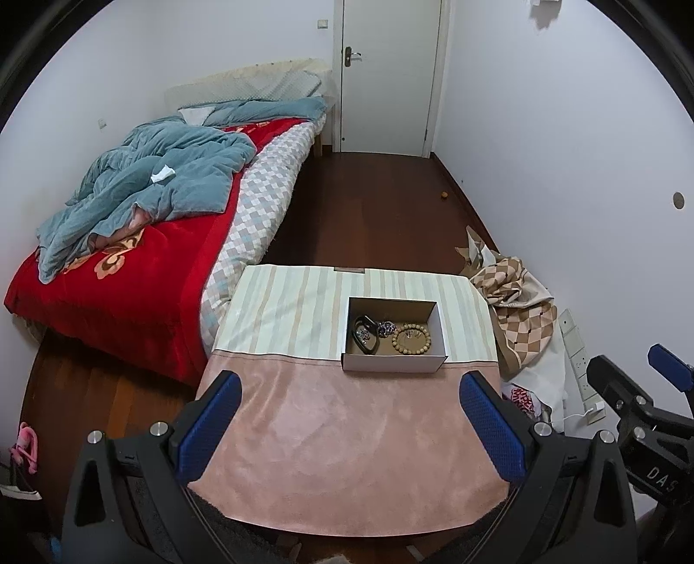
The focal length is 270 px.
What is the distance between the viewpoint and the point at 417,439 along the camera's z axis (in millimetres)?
394

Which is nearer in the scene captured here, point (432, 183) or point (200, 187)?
point (200, 187)

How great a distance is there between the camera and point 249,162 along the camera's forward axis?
939mm

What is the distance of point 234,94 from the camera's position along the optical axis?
1.615 metres

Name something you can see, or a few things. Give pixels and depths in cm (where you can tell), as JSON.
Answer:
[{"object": "red blanket", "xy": [121, 277], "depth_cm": 52.6}, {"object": "table", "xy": [347, 455], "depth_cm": 37.6}, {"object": "small open cardboard box", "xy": [394, 362], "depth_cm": 43.9}, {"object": "wooden bead bracelet", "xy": [411, 339]}, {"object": "striped cloth", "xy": [286, 313], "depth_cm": 55.0}, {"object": "white door", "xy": [385, 73], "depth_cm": 163.6}]

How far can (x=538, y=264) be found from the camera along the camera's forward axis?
3.112 feet

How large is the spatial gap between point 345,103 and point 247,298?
211.8cm

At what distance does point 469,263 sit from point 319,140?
1772 mm

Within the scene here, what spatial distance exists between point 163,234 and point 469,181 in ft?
5.789

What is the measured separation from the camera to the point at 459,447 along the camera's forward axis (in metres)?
0.381

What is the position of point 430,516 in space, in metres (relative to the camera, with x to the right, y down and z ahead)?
(0.131, 0.356, 0.303)

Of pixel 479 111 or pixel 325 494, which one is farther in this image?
pixel 479 111

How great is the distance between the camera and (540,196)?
0.879 metres

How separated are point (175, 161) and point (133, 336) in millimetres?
690

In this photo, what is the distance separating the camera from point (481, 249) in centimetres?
104.5

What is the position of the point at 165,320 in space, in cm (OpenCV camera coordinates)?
(-42.9, 6.0, 51.1)

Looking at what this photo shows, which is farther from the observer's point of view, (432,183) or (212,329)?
(432,183)

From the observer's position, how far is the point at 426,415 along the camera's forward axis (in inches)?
16.60
